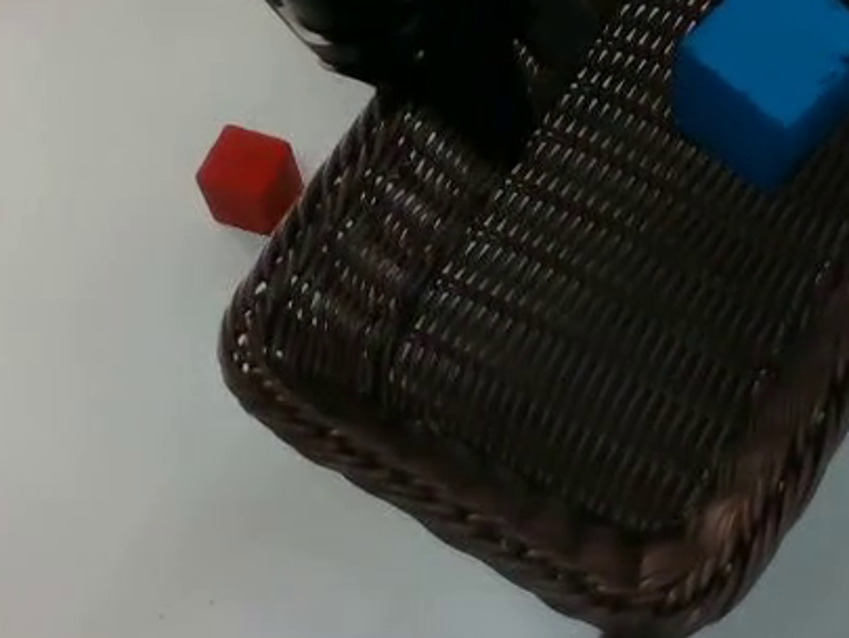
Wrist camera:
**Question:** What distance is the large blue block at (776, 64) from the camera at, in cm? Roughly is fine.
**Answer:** 46 centimetres

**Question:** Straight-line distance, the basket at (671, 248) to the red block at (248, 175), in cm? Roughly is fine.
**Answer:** 17 centimetres

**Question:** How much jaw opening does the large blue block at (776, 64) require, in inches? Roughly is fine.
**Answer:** 3 inches

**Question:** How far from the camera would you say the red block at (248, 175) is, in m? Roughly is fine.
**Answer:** 0.50 metres

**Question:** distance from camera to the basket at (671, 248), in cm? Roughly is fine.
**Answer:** 49 centimetres

